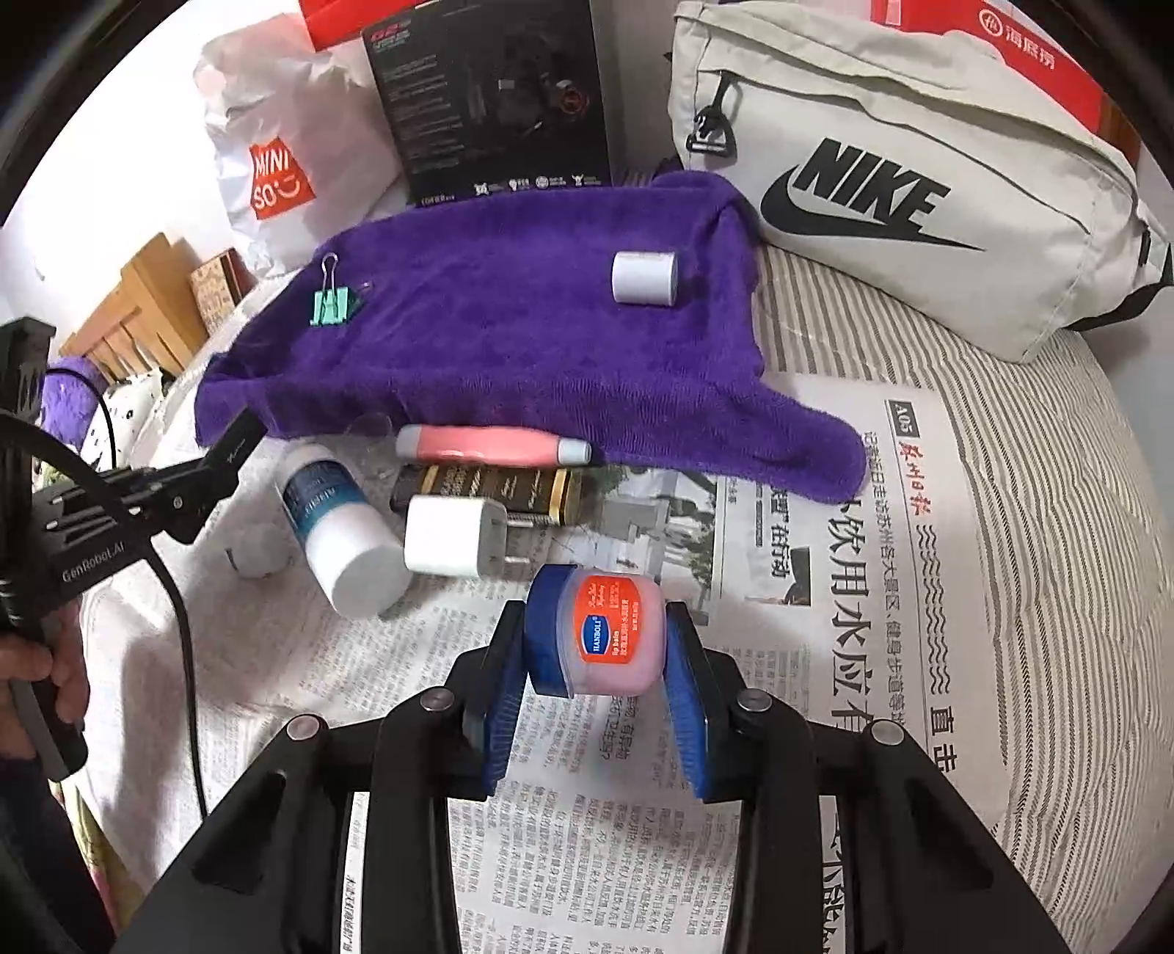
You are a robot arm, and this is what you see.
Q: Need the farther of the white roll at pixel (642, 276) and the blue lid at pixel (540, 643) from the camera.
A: The white roll is deeper.
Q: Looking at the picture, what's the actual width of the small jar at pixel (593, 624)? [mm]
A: 34 mm wide.
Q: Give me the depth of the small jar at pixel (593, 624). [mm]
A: 104 mm from the camera.
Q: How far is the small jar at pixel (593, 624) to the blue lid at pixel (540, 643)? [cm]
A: 1.3 cm or so.
